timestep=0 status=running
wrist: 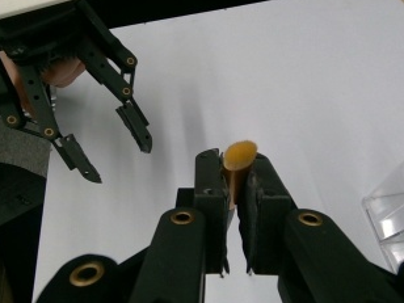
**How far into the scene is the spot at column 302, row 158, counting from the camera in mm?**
302 millimeters

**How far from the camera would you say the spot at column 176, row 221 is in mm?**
71 millimeters

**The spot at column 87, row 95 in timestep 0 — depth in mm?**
371 millimeters

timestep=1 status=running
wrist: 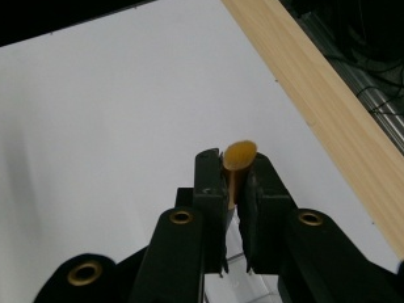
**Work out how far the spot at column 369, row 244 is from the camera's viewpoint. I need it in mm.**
291 millimeters

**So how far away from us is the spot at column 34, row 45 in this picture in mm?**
388 millimeters

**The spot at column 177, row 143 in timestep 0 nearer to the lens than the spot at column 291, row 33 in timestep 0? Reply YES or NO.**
YES

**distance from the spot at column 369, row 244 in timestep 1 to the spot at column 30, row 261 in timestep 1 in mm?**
340 millimeters

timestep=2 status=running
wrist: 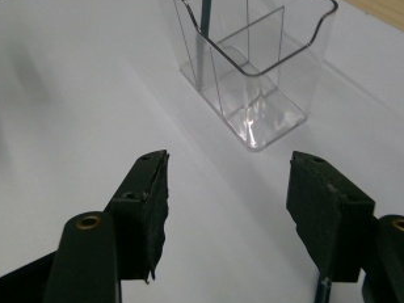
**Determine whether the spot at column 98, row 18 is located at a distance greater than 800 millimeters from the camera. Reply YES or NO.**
NO

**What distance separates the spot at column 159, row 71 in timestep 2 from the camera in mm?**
294 millimeters

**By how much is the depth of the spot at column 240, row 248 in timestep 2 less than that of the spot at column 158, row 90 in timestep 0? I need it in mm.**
172 millimeters

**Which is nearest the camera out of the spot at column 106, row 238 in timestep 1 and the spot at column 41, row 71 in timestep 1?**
the spot at column 106, row 238 in timestep 1

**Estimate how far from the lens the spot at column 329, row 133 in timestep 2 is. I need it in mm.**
227 millimeters

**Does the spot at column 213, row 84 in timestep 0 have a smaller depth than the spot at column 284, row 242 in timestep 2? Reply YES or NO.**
NO

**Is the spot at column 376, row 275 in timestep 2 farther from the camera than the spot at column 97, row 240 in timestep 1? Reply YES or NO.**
NO

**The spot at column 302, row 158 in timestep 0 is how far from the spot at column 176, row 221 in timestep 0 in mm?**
257 millimeters

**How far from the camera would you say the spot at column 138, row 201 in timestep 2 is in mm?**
70 millimeters

